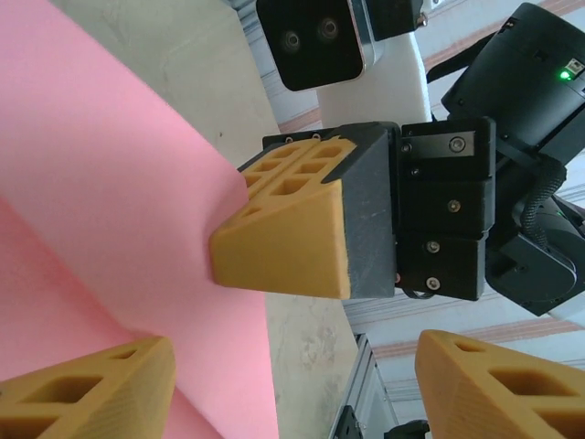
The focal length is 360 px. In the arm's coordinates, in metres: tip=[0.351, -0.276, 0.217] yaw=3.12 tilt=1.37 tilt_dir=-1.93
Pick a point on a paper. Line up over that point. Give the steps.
Paper: pixel (110, 183)
Where the gripper would land: left of the image
Offset right in the image ≈ -0.053 m, after correcting for the viewing angle (in raw pixels, the point is right of the landing spot)
Offset up in the image ≈ 0.023 m
Image right, in the arm's axes = (cos(yaw), sin(yaw)) = (cos(3.12), sin(3.12)) = (-1.000, 0.022)
Image up, in the arm's axes = (-sin(yaw), cos(yaw)) = (-0.022, -1.000)
Move = offset right × image right + offset up × image up = -0.053 × (-1.000, 0.022) + 0.023 × (-0.022, -1.000) = (0.052, -0.024) m
New position = tip + move = (0.351, -0.276) + (0.052, -0.024) = (0.403, -0.300) m
Distance to move = √(0.052² + (-0.024)²) = 0.057 m
Lined up to begin with (within 0.02 m)? 0.057 ≥ 0.02, so no
